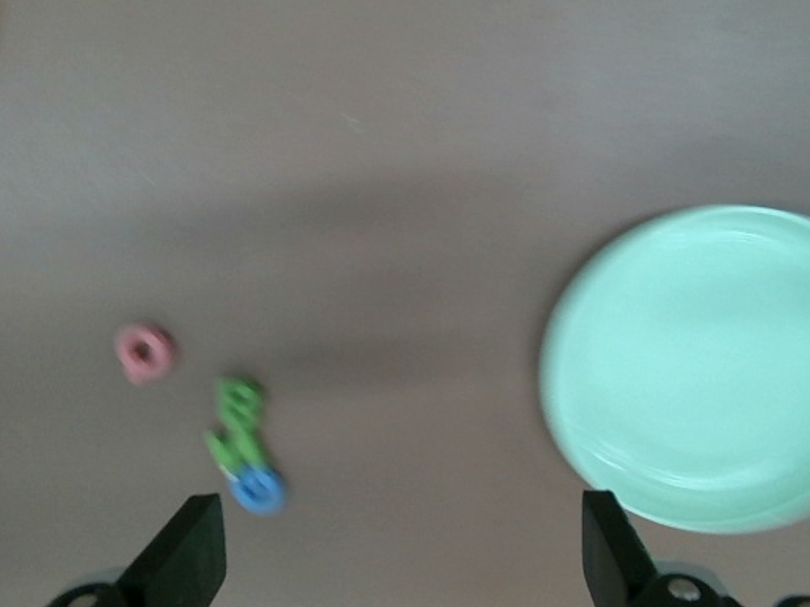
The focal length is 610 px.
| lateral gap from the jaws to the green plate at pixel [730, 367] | Right: 19 cm |
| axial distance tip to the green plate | 20 cm |
